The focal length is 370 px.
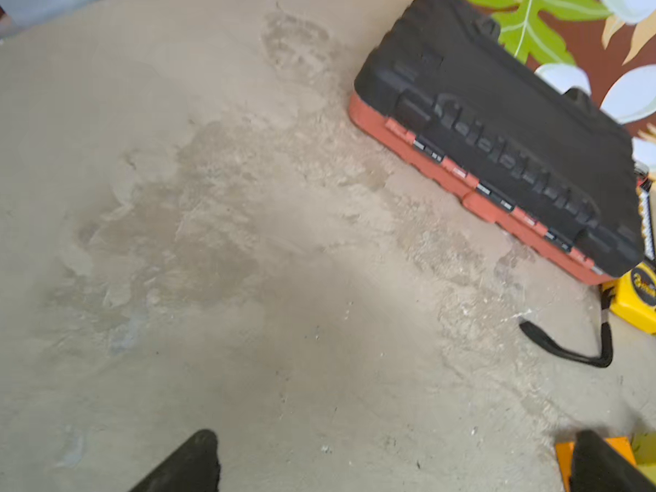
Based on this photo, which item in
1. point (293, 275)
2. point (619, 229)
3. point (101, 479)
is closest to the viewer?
point (101, 479)

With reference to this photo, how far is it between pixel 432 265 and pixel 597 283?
0.532ft

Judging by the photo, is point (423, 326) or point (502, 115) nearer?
point (423, 326)

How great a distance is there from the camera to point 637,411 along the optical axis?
255mm

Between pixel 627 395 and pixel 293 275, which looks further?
pixel 627 395

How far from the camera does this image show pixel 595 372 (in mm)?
260

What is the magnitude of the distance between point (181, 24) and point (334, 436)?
284 millimetres

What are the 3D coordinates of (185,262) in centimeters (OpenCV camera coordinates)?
(-7.3, 0.8, 21.5)

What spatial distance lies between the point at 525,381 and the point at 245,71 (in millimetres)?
294

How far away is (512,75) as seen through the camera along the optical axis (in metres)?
0.312

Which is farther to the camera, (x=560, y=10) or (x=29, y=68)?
(x=560, y=10)

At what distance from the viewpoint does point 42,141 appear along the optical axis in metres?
0.224

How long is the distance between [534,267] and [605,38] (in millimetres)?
312

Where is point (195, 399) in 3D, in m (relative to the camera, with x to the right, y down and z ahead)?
(-0.059, 0.067, 0.186)

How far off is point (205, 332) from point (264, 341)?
1.15 inches

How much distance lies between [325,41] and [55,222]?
247mm

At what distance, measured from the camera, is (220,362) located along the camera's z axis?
0.645ft

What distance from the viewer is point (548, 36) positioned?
1.381 ft

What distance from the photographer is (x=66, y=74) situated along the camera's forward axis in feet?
0.808

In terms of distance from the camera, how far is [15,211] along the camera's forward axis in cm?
20.5

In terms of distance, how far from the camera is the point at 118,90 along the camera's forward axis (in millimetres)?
252

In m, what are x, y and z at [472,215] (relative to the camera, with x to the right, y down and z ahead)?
(0.124, -0.025, 0.297)

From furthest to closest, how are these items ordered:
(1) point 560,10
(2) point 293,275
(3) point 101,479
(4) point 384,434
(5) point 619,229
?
(1) point 560,10, (5) point 619,229, (2) point 293,275, (4) point 384,434, (3) point 101,479
